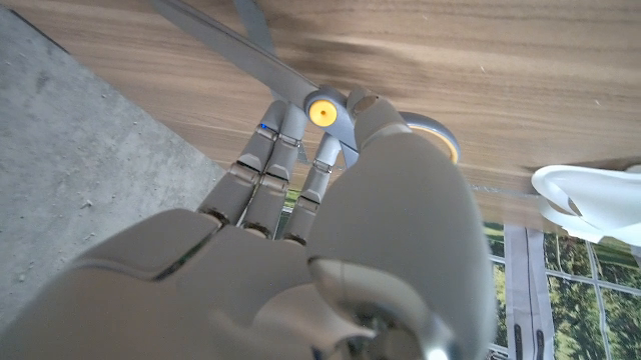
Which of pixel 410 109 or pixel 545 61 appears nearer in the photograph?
pixel 545 61

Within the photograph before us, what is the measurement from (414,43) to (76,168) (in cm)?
36.4

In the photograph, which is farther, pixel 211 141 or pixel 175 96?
pixel 211 141

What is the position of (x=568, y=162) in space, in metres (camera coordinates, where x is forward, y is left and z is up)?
(0.265, -0.291, 0.028)

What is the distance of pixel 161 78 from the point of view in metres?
0.24

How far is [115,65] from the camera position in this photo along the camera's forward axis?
0.23 meters

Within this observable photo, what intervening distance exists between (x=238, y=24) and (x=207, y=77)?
85mm

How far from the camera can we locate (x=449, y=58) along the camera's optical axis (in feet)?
0.53

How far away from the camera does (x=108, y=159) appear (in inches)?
11.25

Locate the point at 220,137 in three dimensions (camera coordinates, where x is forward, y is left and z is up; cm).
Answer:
(37.0, 17.2, 7.7)

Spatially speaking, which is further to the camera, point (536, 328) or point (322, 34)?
point (536, 328)

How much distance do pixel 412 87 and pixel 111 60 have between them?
0.968ft

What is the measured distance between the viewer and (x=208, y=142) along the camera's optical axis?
1.319 ft

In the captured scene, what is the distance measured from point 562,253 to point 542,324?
0.19 meters

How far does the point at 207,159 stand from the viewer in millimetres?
491

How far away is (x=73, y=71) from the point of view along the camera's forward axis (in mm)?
237

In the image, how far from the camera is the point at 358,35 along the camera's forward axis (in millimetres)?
155
